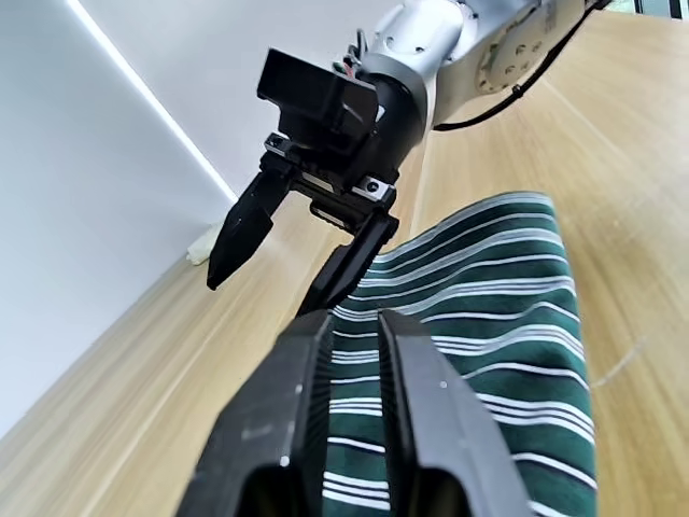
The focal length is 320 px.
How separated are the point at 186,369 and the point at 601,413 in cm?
35.7

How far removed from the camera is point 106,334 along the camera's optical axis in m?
0.67

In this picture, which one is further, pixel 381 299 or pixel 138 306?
pixel 138 306

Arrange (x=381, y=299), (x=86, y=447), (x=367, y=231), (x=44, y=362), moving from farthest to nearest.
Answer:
(x=44, y=362) → (x=86, y=447) → (x=381, y=299) → (x=367, y=231)

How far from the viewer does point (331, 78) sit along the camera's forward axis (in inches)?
5.17

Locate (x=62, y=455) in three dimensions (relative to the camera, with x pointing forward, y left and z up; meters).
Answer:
(0.362, 0.323, -0.195)

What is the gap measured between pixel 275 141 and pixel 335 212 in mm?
52

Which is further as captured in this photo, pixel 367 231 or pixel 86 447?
pixel 86 447

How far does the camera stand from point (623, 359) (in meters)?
0.14

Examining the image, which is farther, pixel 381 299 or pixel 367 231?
pixel 381 299

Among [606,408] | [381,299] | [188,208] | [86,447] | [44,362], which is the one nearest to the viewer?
[606,408]

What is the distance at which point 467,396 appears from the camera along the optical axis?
0.06 meters

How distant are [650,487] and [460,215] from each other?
0.19 meters

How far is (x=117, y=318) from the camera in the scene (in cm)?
71.6

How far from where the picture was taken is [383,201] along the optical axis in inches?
6.72

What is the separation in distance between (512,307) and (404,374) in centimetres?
13.4

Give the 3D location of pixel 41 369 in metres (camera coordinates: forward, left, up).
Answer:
(0.590, 0.562, -0.161)

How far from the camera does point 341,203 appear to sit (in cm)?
18.7

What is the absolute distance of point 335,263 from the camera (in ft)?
0.57

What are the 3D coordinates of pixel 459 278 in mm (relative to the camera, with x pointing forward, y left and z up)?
(215, -72, 2)

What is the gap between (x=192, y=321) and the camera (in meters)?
0.46

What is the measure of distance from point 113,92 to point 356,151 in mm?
931

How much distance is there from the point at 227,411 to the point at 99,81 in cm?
102.7
